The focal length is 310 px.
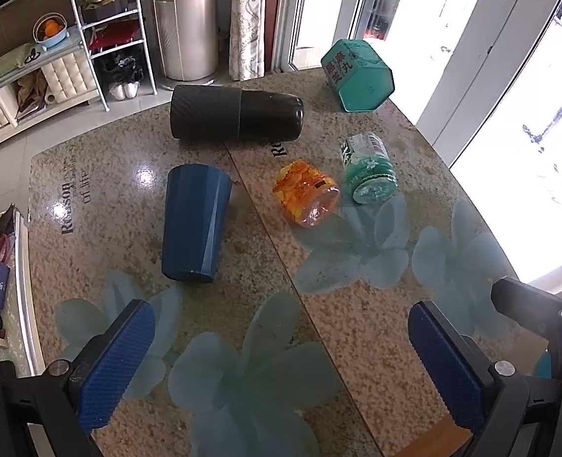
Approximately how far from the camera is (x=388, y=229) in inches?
15.40

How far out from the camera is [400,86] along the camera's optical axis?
68.32 inches

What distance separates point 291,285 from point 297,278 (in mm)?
12

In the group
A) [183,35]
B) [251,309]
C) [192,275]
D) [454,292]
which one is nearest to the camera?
[192,275]

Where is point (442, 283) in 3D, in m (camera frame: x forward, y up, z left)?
(0.362, -0.075, -0.215)

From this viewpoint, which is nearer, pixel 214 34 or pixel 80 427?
pixel 80 427

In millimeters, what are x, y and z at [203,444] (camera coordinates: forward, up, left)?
(254, -228, 82)

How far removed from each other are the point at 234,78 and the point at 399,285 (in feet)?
5.288

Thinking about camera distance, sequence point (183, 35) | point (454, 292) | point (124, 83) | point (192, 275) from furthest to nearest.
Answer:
1. point (124, 83)
2. point (183, 35)
3. point (454, 292)
4. point (192, 275)

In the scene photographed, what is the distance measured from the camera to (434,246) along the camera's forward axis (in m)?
0.386

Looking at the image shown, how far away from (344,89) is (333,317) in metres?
0.339

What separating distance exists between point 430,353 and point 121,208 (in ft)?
1.273

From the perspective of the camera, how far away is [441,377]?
3.27 inches

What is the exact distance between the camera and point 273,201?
393 mm

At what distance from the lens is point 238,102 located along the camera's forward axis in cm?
37.0

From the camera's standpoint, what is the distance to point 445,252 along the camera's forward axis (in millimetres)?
384

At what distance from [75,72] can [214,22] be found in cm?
83.4

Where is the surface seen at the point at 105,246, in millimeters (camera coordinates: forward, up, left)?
(341, -24, 222)

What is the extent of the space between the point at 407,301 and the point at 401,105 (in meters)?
1.648

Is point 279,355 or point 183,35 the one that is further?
point 183,35

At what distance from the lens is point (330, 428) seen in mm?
274

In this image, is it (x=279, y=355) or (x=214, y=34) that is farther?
(x=214, y=34)

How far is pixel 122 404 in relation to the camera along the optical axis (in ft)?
0.857
